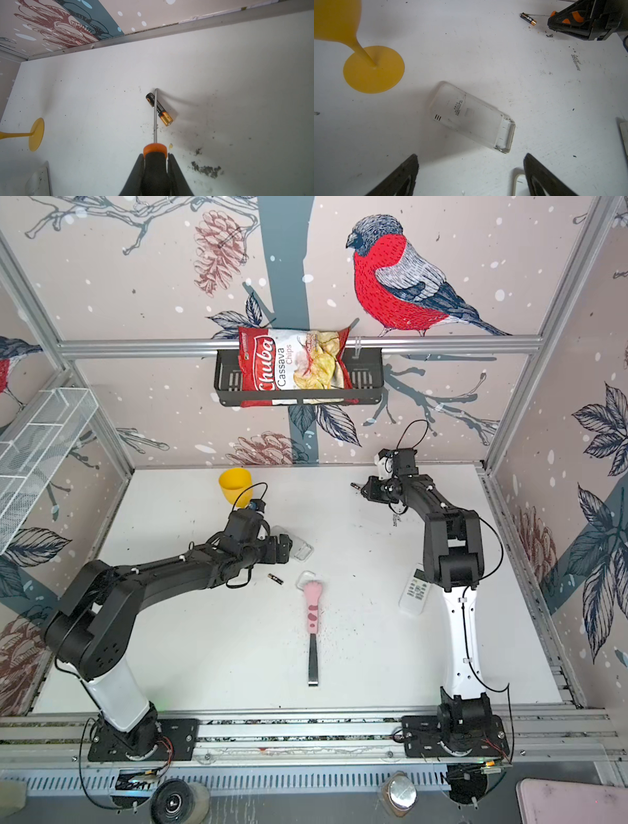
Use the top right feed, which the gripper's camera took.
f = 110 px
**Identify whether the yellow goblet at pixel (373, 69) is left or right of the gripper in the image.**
left

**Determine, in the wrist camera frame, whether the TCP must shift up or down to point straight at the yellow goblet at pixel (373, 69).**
up

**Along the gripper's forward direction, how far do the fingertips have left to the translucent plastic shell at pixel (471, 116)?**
6.8 cm

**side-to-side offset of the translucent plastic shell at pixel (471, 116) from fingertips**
0.3 cm to the right

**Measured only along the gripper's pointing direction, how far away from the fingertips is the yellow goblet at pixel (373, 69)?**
9.8 cm

